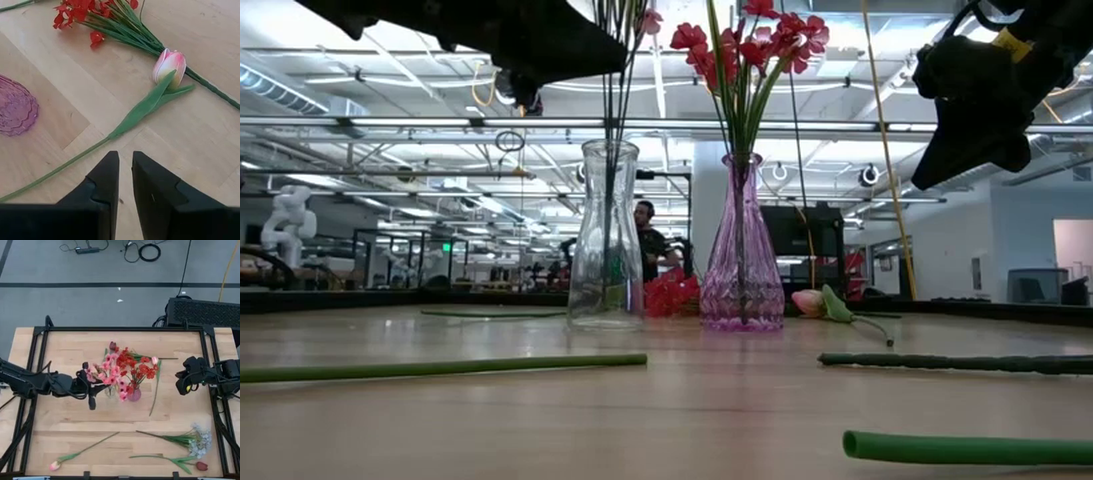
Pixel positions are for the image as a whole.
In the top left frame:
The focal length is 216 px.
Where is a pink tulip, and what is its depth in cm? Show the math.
Position in the image: (170, 66)
Opposite edges: (156, 62), (184, 75)
Size in the image = √((184 − 156)² + (75 − 62)²) = 31 px
Real size ≈ 3.4 cm
Distance from the camera = focal length × real size ÷ size in the image = 216 × 3.4 ÷ 31 = 23.7 cm
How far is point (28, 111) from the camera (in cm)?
27.4
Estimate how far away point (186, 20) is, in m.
0.299
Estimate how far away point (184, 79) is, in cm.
26.7
